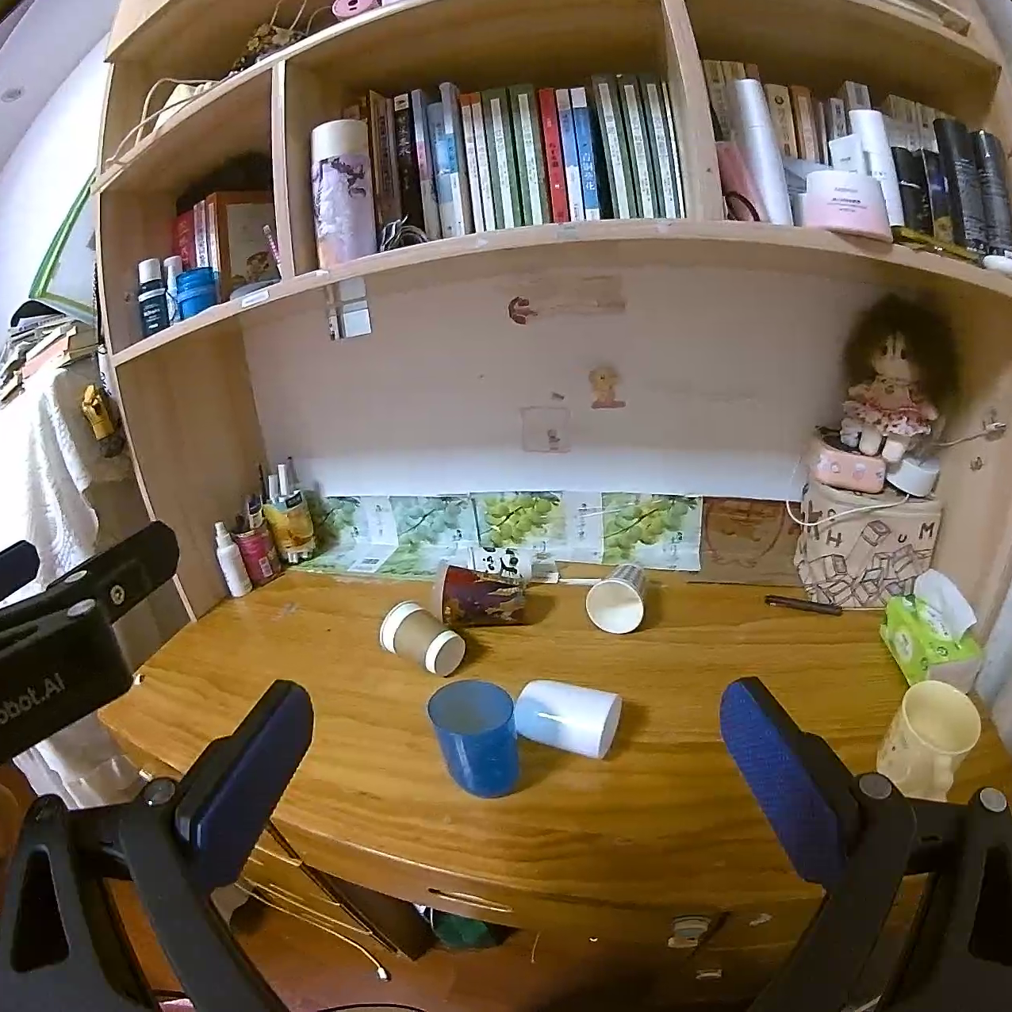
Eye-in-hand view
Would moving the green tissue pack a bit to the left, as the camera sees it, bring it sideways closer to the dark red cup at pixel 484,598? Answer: yes
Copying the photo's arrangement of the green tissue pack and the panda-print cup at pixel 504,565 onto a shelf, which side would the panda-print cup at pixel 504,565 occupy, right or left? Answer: left
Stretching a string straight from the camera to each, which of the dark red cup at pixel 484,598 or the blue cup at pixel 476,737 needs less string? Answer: the blue cup
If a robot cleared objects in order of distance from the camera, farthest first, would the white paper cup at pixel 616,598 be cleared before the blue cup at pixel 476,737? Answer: yes
